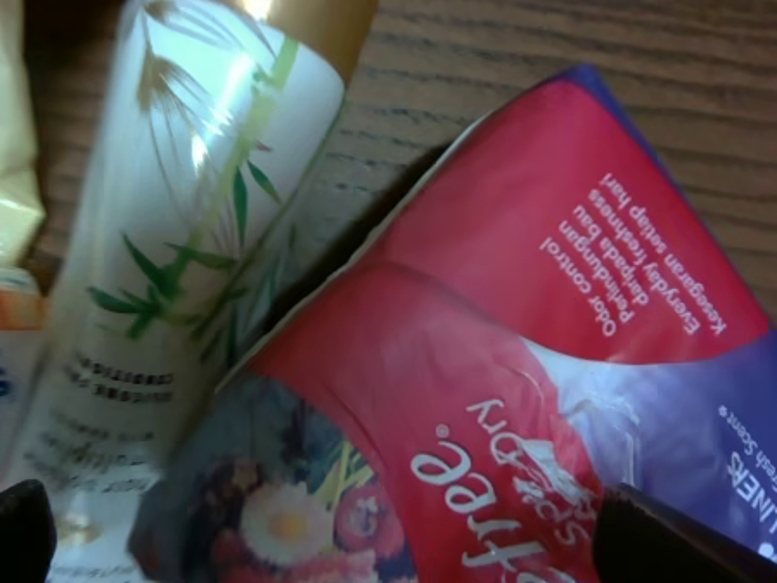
(1) You're trying to reach the packet at (x=535, y=358). Move left or right?
Solution: Right
